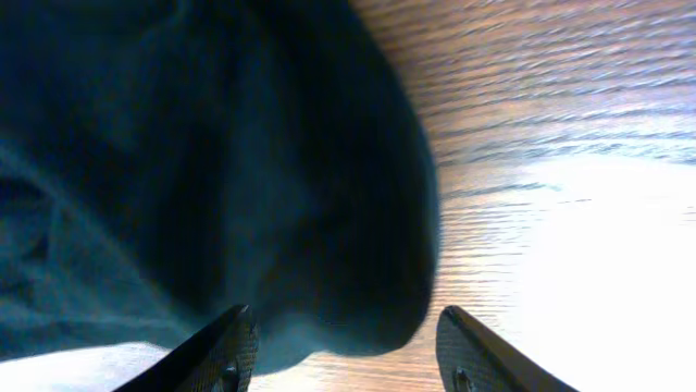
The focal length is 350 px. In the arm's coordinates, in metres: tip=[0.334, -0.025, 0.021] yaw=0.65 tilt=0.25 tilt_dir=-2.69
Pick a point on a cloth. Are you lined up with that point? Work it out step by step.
Cloth: pixel (217, 163)
Spot straight below the gripper: (363, 272)
Error right in the image: about -0.047 m
Error up in the image: about 0.034 m
Image right, in the arm's axes = (cos(yaw), sin(yaw)) = (cos(0.65), sin(0.65)) = (0.796, 0.605)
Image up, in the arm's axes = (-sin(yaw), cos(yaw)) = (-0.605, 0.796)
Move = error right * image right + error up * image up = -0.047 * (0.796, 0.605) + 0.034 * (-0.605, 0.796) = (-0.058, -0.001) m
Target = tip + move = (0.334, -0.025) + (-0.058, -0.001) = (0.276, -0.026) m
Distance to move = sqrt((-0.058)^2 + (-0.001)^2) = 0.058 m
Lined up (within 0.02 m)? 0.058 >= 0.02, so no
